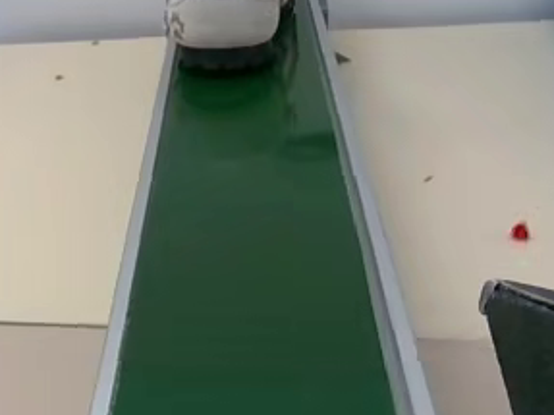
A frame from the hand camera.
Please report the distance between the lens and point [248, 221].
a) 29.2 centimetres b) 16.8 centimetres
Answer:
a
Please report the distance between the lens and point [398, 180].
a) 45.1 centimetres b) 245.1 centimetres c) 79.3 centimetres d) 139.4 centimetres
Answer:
a
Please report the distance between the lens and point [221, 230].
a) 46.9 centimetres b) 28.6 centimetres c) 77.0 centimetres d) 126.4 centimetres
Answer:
b
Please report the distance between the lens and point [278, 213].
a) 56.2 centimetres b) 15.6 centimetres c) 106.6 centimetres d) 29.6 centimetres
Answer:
d
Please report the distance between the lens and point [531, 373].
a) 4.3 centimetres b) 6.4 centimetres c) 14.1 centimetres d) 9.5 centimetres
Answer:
d
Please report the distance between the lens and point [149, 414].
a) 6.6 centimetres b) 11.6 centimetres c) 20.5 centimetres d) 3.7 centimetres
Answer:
c
